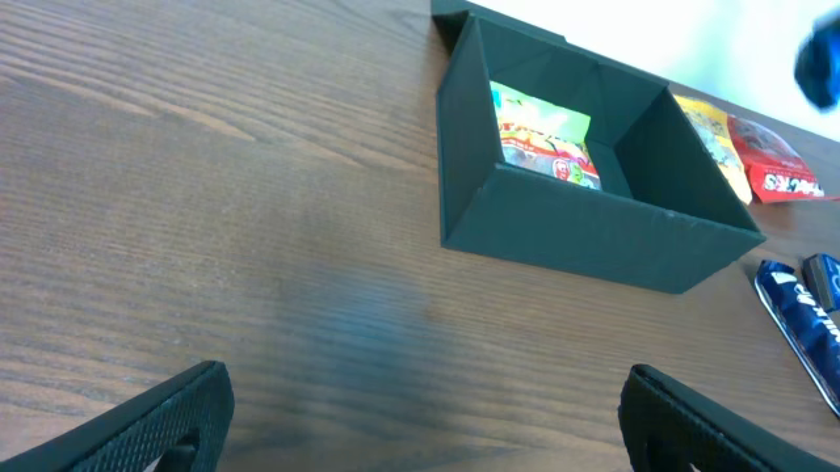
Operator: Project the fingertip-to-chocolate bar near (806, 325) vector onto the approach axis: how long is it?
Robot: It's 20.4 centimetres.
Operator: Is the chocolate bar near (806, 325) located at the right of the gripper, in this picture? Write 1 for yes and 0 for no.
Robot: 1
